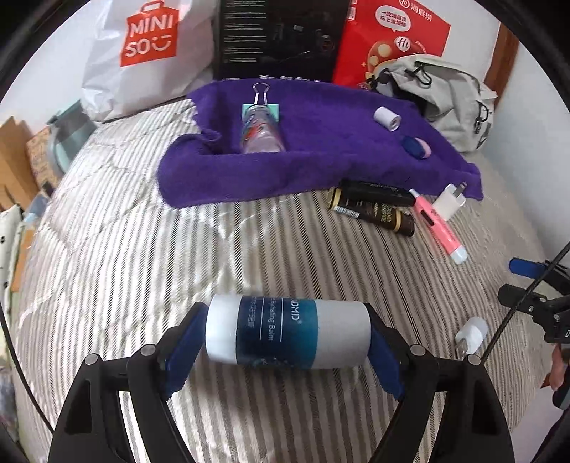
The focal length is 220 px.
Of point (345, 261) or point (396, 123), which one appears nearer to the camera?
point (345, 261)

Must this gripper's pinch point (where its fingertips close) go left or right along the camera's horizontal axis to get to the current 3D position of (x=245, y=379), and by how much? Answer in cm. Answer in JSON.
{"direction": "left", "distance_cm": 1.9}

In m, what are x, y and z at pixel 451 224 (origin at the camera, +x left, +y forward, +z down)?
(-0.180, 0.179, -0.024)

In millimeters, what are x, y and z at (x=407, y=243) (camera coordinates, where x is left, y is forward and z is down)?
(-104, 159, -3)

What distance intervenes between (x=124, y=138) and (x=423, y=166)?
357 mm

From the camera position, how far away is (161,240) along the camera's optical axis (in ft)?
0.460

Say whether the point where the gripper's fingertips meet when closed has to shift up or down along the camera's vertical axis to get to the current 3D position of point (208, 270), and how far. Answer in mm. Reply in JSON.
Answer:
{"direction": "up", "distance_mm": 20}

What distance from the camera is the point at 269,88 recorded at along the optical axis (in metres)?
0.247

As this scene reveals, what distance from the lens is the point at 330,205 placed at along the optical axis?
6.45 inches

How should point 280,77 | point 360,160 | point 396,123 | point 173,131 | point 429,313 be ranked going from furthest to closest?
point 280,77
point 396,123
point 173,131
point 360,160
point 429,313

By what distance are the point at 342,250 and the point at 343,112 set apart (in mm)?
237

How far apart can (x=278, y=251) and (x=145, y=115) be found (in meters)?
0.313

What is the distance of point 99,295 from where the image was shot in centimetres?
11.2

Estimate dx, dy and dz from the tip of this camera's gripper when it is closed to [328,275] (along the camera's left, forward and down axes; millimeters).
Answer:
(-30, 8, -16)

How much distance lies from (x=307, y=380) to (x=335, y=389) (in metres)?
0.018

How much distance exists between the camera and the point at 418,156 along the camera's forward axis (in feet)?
0.733

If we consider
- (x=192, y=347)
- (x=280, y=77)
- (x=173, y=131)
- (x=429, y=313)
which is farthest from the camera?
(x=280, y=77)

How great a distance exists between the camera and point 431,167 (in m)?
0.166

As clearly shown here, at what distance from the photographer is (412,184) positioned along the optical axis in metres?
0.179

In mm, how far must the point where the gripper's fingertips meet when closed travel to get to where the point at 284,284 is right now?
12

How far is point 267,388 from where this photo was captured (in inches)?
3.89

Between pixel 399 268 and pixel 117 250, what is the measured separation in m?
0.213

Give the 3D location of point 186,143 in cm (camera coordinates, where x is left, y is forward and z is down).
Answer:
(6.9, 13.5, -7.5)

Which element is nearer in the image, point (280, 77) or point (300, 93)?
point (300, 93)

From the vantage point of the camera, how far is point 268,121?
166 mm

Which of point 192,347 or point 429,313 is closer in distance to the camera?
point 192,347

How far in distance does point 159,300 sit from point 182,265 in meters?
0.028
